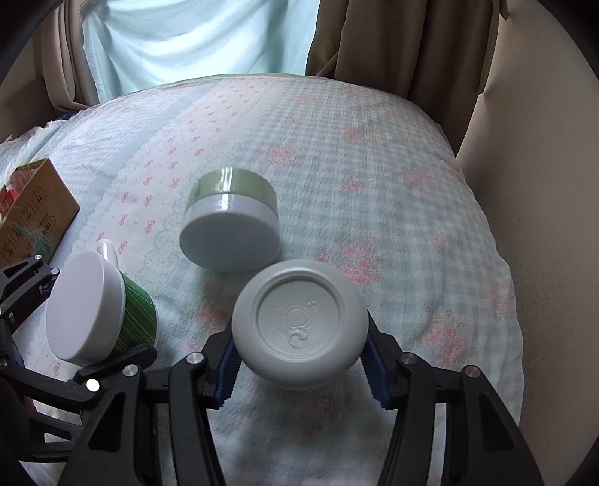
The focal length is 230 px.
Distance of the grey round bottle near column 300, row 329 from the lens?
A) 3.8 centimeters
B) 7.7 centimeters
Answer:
B
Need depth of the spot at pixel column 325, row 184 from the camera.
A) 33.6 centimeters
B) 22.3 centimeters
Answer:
B
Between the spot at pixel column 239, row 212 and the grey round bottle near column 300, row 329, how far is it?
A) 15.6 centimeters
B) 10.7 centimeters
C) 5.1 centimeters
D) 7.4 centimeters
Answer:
D
